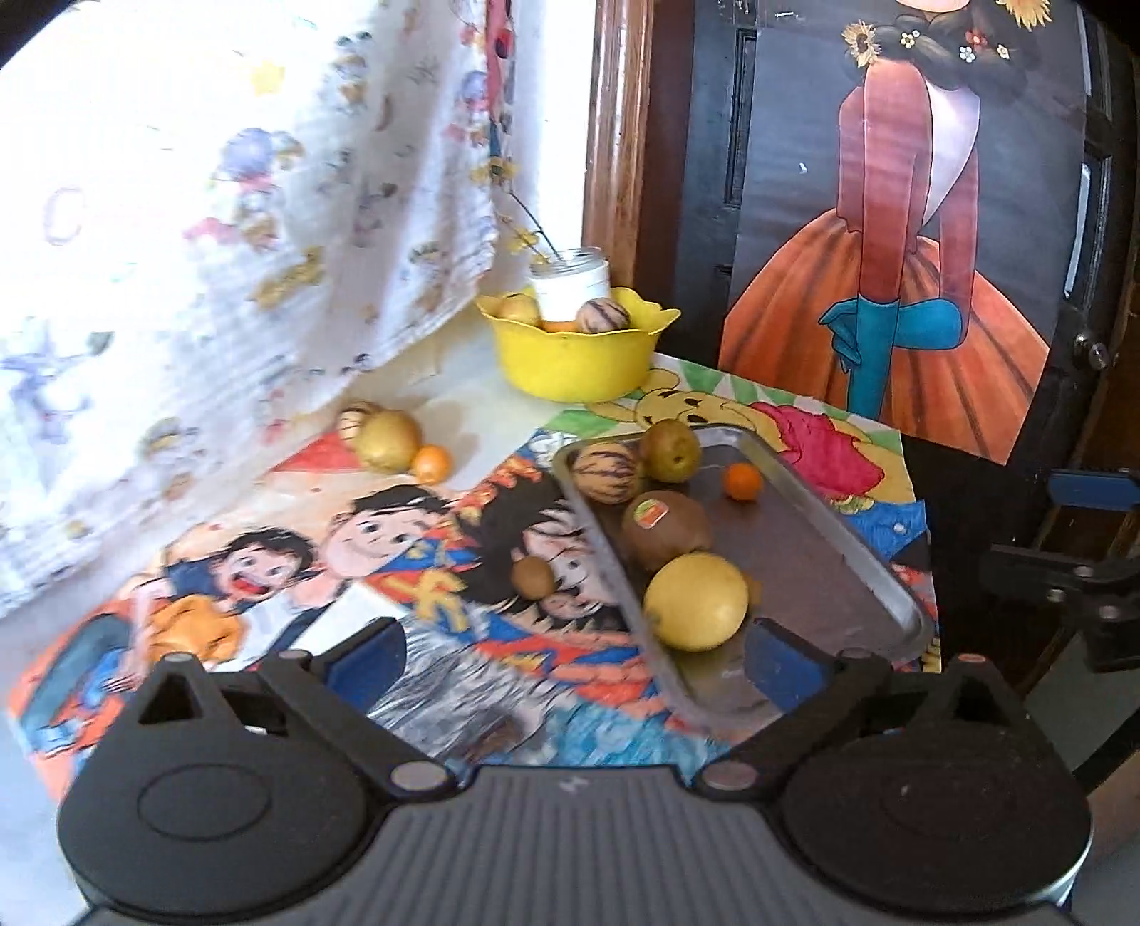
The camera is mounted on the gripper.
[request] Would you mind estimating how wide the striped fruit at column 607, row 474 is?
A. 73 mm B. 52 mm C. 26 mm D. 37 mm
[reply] B
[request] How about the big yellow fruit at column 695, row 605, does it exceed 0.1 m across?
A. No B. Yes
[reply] A
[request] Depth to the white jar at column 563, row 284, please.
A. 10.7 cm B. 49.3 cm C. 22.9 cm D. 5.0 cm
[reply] B
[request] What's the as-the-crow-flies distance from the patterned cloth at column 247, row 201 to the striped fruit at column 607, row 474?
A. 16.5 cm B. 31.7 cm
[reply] B
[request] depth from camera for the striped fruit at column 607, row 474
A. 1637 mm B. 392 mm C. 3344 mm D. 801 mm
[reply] B
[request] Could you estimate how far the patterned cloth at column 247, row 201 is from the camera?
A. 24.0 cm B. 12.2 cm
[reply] A
